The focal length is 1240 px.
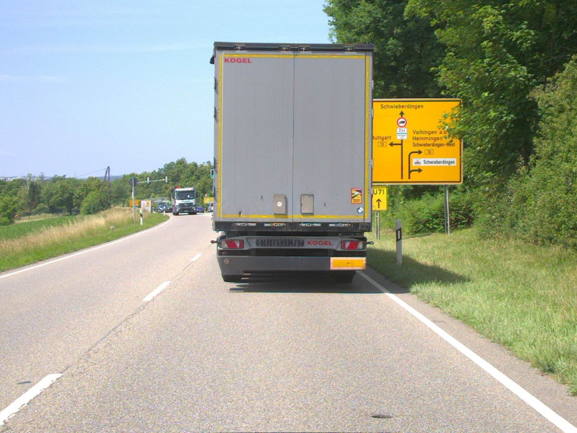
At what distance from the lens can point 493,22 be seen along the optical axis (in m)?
34.7

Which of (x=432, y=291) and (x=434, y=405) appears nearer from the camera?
(x=434, y=405)

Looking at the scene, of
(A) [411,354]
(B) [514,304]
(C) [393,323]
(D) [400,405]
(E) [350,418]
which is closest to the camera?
(E) [350,418]

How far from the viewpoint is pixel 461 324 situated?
15400mm

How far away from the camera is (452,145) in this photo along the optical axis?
144ft

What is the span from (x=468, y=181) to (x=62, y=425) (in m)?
36.4

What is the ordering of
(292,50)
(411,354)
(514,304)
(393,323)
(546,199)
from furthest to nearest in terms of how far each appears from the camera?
1. (546,199)
2. (292,50)
3. (514,304)
4. (393,323)
5. (411,354)

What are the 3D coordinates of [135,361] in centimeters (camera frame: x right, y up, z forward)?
(-143, -135, 1159)

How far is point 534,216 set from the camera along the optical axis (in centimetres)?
3344

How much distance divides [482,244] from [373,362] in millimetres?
24670

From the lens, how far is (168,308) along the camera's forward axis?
17204 mm

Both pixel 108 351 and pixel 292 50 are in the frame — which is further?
pixel 292 50

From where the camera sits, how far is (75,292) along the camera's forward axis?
20536 mm

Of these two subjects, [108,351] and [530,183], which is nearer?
[108,351]

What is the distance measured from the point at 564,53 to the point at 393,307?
1894cm

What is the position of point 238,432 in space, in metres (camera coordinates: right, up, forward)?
(-0.33, -1.42, 8.21)

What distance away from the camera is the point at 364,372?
36.1 feet

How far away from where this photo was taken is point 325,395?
9680mm

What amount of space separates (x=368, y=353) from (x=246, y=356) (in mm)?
1266

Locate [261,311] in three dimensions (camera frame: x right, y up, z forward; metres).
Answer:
(-0.37, -1.29, 16.85)

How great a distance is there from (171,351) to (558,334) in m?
4.16

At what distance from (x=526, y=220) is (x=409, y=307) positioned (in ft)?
56.0

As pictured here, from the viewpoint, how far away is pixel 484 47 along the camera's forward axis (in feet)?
117
